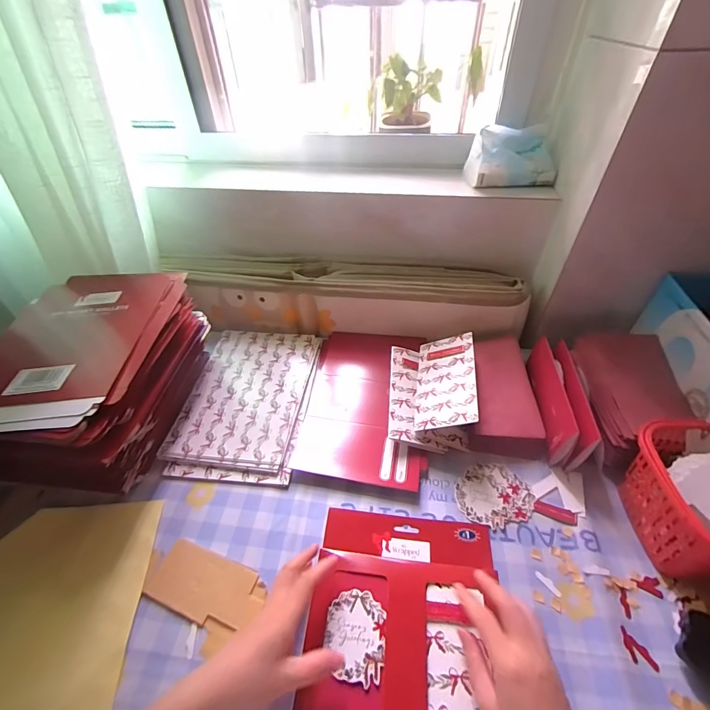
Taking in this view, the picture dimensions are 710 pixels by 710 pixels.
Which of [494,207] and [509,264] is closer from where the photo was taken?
[509,264]

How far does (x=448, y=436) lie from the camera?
496mm

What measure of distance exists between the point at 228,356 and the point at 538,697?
566 millimetres

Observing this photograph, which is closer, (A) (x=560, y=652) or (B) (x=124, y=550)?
(A) (x=560, y=652)

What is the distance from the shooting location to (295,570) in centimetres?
35.5

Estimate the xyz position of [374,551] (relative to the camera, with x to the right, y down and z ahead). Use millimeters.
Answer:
(22, 226, 414)

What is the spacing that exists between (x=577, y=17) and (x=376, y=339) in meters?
0.556

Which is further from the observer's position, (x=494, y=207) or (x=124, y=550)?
(x=494, y=207)

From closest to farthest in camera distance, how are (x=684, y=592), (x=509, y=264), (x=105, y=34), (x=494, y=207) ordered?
(x=684, y=592) < (x=105, y=34) < (x=509, y=264) < (x=494, y=207)

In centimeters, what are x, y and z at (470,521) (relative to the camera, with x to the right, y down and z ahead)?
(14.0, 20.3, 43.6)

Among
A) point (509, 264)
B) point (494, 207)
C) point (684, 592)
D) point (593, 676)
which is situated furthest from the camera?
point (494, 207)

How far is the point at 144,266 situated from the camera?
0.612 metres

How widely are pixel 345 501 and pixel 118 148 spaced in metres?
0.573

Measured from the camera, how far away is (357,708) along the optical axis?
311 millimetres

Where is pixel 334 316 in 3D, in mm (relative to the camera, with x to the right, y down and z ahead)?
(-37, -69, 646)

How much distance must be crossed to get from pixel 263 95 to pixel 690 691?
1177 mm

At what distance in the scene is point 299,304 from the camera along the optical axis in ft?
2.106

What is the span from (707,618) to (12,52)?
0.975 metres

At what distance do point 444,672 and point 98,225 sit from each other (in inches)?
28.48

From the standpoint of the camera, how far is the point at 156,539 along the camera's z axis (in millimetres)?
422

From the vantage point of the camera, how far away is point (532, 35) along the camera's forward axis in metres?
0.530

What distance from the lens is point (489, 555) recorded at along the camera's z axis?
16.04 inches

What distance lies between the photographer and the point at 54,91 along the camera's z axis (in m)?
0.461
